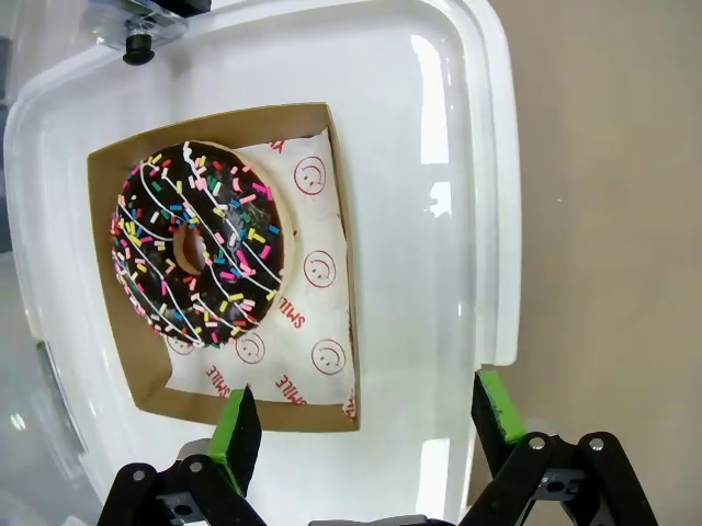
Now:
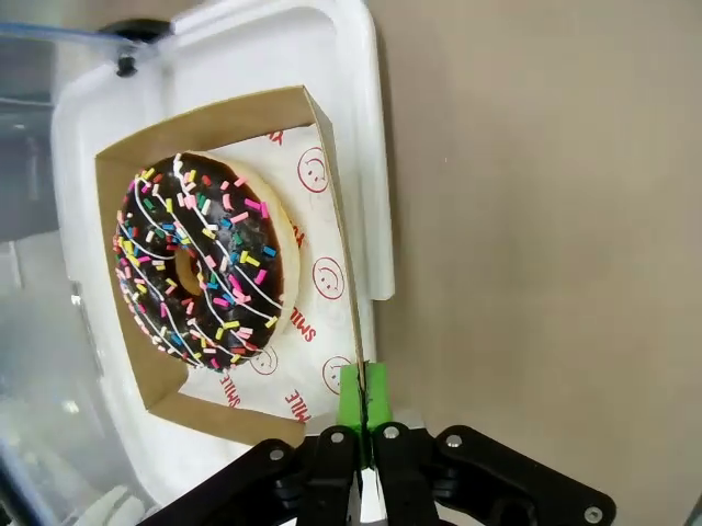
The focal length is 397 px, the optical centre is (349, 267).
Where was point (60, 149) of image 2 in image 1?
[17, 161]
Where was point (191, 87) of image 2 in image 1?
[219, 85]
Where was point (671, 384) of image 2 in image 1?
out of view
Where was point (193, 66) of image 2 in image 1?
[224, 57]
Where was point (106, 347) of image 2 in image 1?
[85, 411]
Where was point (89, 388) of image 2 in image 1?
[67, 459]
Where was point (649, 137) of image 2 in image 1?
out of view
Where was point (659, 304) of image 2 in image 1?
out of view
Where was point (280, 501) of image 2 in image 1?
on the gripper
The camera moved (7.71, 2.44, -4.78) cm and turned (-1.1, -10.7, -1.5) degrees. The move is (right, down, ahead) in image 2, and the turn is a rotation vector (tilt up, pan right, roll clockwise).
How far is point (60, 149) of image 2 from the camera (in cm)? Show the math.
Match in image 1: (17, 161)
Lens distortion: too large to triangulate
Depth by eye ≈ 28.5 cm
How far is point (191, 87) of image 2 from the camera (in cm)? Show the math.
Match in image 1: (219, 85)
Lens distortion: too large to triangulate
Depth by eye ≈ 23.2 cm
